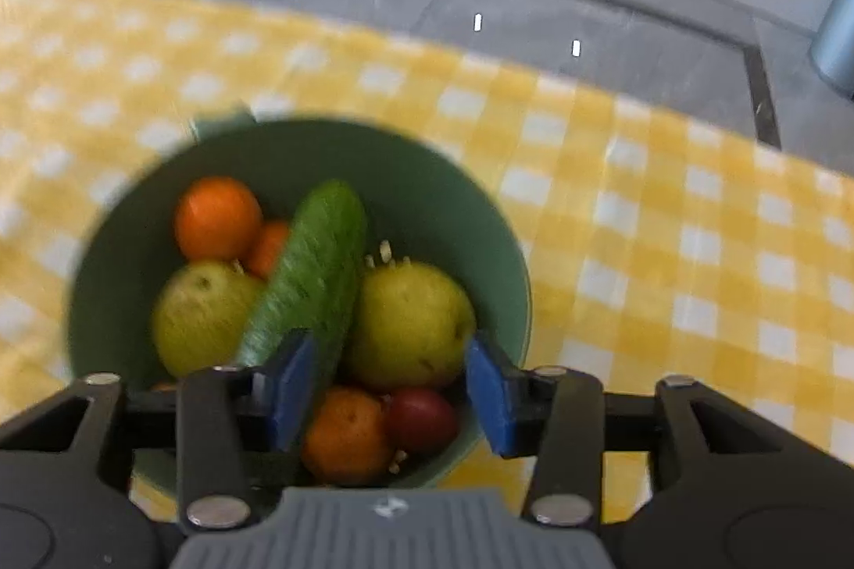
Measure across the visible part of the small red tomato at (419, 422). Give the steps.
True span ≈ 3.0 cm
Edges: (386, 427), (458, 417)
Span in pixels = √((458 - 386)² + (427 - 417)²) = 73 px
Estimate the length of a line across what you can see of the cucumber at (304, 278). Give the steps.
True span ≈ 3.7 cm
Edges: (274, 267), (358, 298)
Span in pixels = √((358 - 274)² + (298 - 267)²) = 90 px
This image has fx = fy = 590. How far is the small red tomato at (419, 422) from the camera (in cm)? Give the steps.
Depth = focal length × true span / span in pixels = 590 × 3.0 / 73 = 24.2 cm
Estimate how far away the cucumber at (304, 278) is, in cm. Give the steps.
Depth = focal length × true span / span in pixels = 590 × 3.7 / 90 = 24.3 cm
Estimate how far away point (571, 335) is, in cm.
30.4
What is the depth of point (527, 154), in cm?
38.8
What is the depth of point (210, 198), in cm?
27.0
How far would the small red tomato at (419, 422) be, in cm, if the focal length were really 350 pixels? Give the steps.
Depth = focal length × true span / span in pixels = 350 × 3.0 / 73 = 14.4 cm
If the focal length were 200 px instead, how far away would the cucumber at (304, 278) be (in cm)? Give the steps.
Depth = focal length × true span / span in pixels = 200 × 3.7 / 90 = 8.2 cm
